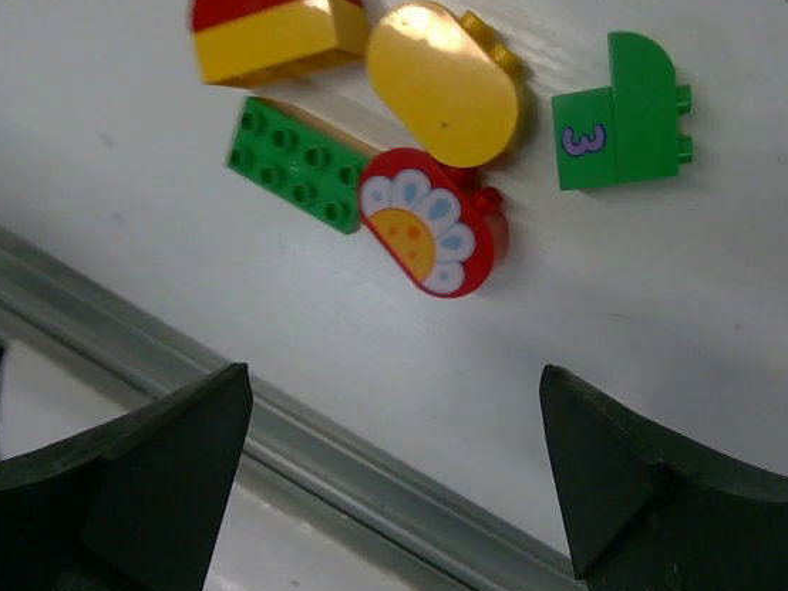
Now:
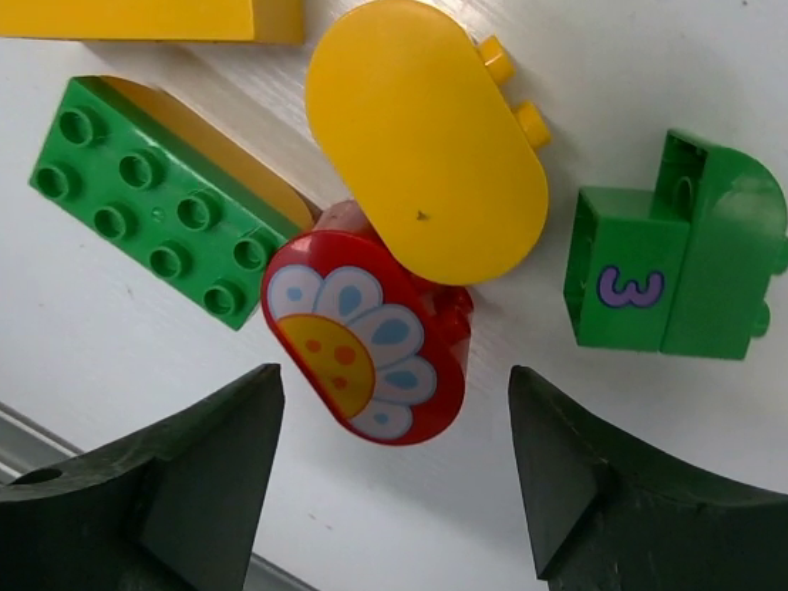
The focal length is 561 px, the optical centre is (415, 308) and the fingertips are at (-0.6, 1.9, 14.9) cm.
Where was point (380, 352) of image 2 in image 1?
[435, 225]
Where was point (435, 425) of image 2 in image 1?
[480, 275]
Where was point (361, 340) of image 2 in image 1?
[422, 219]
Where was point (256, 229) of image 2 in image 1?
[351, 160]
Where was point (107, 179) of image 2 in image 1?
[266, 150]
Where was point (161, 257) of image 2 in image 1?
[298, 190]
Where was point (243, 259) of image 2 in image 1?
[345, 180]
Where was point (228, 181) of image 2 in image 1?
[334, 138]
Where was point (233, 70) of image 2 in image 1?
[334, 83]
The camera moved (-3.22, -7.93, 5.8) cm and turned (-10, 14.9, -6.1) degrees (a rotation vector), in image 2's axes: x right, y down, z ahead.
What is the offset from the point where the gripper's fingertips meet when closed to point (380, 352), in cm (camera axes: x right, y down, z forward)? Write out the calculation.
In image 1: (435, 225)
Lens distortion: small
Without the rotation = (435, 225) rotated by (10, -14.9, 6.1) degrees = (299, 112)
Parallax in y = 112 − 352 = -240 px
Pixels from centre = 112 − 308 = -196 px
Depth = (focal length × move down − pixels from centre × move ahead) ÷ parallax = (561 × (-7.93) − (-196) × 5.8) ÷ (-240) = (-4448.73 − (-1136.8)) ÷ (-240) = -3311.93 ÷ (-240) = 13.8 cm
Right of the camera = (x − centre x) × depth ÷ focal length = (380 − 415) × 13.8 ÷ 561 = -0.9 cm
Down from the camera = (y − centre y) × depth ÷ focal length = (352 − 308) × 13.8 ÷ 561 = 1.1 cm
Offset = (right, down, depth) − fingertips = (-0.9, 1.1, 13.8) − (-0.6, 1.9, 14.9) = (-0.3, -0.8, -1.1) cm
Is that point where the fingertips would close? maybe
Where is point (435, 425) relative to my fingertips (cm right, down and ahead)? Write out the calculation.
In image 1: (480, 275)
Lens distortion: small
Without the rotation = (480, 275) rotated by (10, -14.9, 6.1) degrees = (342, 174)
Parallax in y = 174 − 425 = -251 px
Pixels from centre = 174 − 308 = -134 px
Depth = (focal length × move down − pixels from centre × move ahead) ÷ parallax = (561 × (-7.93) − (-134) × 5.8) ÷ (-251) = (-4448.73 − (-777.2)) ÷ (-251) = -3671.53 ÷ (-251) = 14.6 cm
Right of the camera = (x − centre x) × depth ÷ focal length = (435 − 415) × 14.6 ÷ 561 = 0.5 cm
Down from the camera = (y − centre y) × depth ÷ focal length = (425 − 308) × 14.6 ÷ 561 = 3.0 cm
Offset = (right, down, depth) − fingertips = (0.5, 3.0, 14.6) − (-0.6, 1.9, 14.9) = (1.1, 1.1, -0.3) cm
Is that point where the fingertips would close? yes
